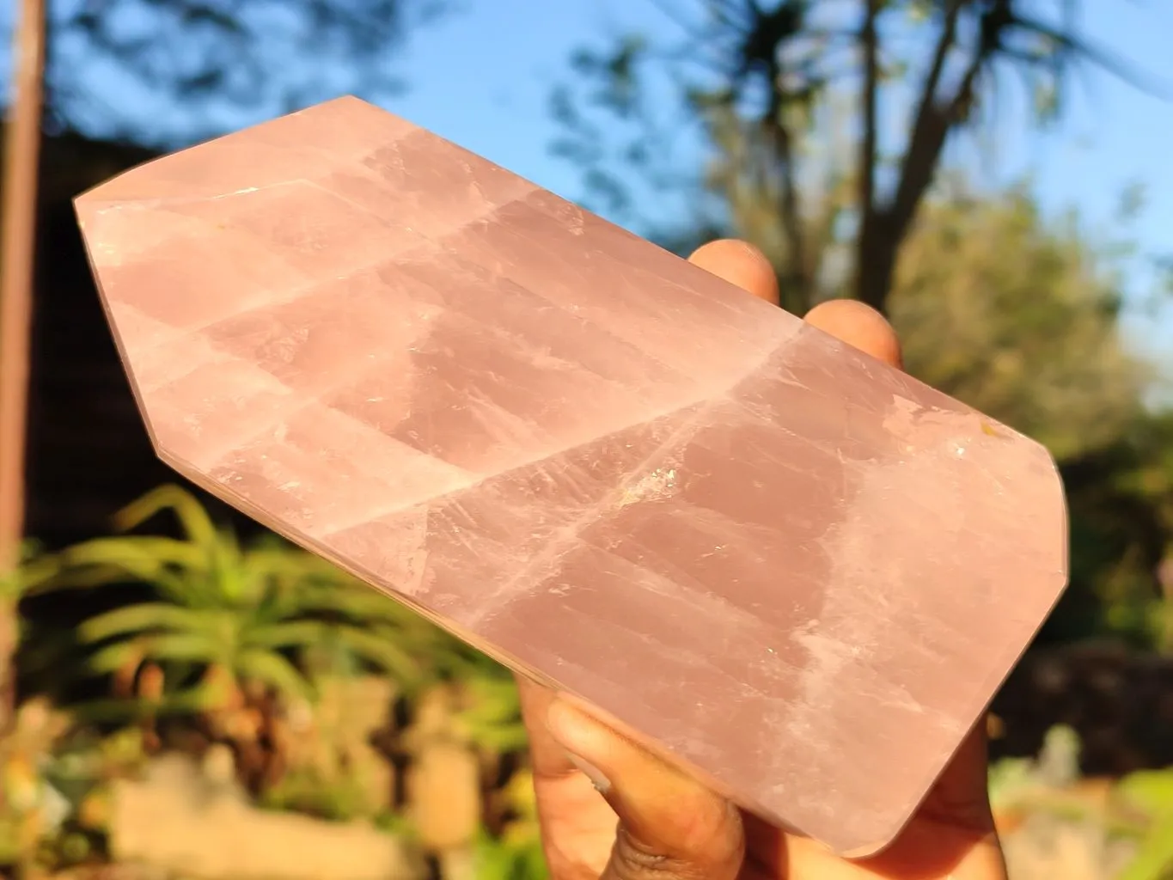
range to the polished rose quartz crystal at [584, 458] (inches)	7.4
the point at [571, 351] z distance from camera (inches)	7.7
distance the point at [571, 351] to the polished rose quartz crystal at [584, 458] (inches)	0.7
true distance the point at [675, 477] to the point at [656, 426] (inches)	0.3
